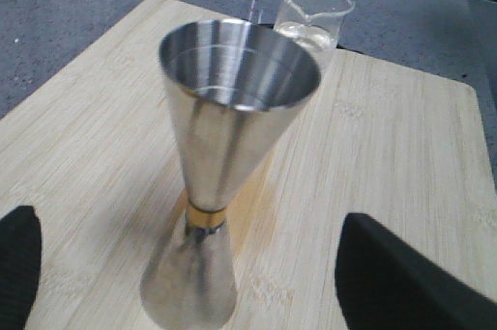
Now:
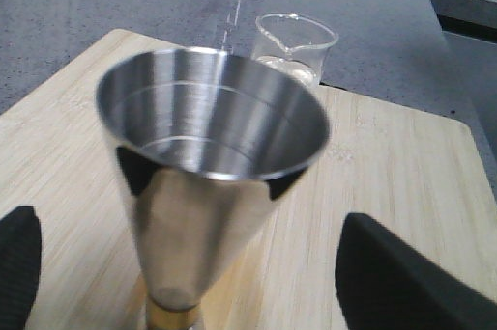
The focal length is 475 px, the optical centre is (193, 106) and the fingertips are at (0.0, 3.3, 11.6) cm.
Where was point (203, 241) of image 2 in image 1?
[230, 155]
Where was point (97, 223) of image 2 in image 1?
[143, 159]
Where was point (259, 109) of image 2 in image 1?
[272, 66]
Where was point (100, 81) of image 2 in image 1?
[161, 42]
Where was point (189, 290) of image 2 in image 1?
[219, 195]
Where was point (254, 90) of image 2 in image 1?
[269, 51]
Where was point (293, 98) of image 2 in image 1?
[296, 58]
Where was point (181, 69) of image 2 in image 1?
[216, 36]
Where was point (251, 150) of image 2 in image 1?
[265, 95]
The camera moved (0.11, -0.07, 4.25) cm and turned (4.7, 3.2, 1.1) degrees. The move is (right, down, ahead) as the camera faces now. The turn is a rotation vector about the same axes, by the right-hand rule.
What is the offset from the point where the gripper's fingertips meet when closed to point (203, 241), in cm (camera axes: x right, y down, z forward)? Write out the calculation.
Same point in image 1: (230, 155)
Lens distortion: small
Corrected for the turn = (230, 155) rotated by (-4.7, -3.2, -1.1) degrees = (205, 194)
Disparity in y = 194 - 241 = -47 px
Pixels from centre = 194 - 106 = 88 px
Depth = (focal length * move down - pixels from centre * move ahead) / disparity = (475 * (-0.07) - 88 * 4.25) / (-47) = (-33.25 - 374) / (-47) = -407.25 / (-47) = 8.7 cm
Right of the camera = (x - centre x) * depth / focal length = (203 - 193) * 8.7 / 475 = 0.2 cm
Down from the camera = (y - centre y) * depth / focal length = (241 - 106) * 8.7 / 475 = 2.5 cm
From the fingertips = (right, down, depth) - fingertips = (0.2, 2.5, 8.7) - (0.0, 3.3, 11.6) = (0.2, -0.8, -2.9) cm
Between the fingers? no
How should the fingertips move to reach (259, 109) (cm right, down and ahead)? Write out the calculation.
Same point in image 1: (272, 66)
Lens distortion: small
Corrected for the turn = (272, 66) rotated by (-4.7, -3.2, -1.1) degrees = (244, 104)
Disparity in x = 244 - 259 = -15 px
Pixels from centre = 244 - 193 = 51 px
Depth = (focal length * move right - pixels from centre * move ahead) / disparity = (475 * 0.11 - 51 * 4.25) / (-15) = (52.25 - 216.75) / (-15) = -164.5 / (-15) = 11.0 cm
Right of the camera = (x - centre x) * depth / focal length = (259 - 193) * 11.0 / 475 = 1.5 cm
Down from the camera = (y - centre y) * depth / focal length = (109 - 106) * 11.0 / 475 = 0.1 cm
From the fingertips = (right, down, depth) - fingertips = (1.5, 0.1, 11.0) - (0.0, 3.3, 11.6) = (1.5, -3.2, -0.6) cm
Between the fingers? no
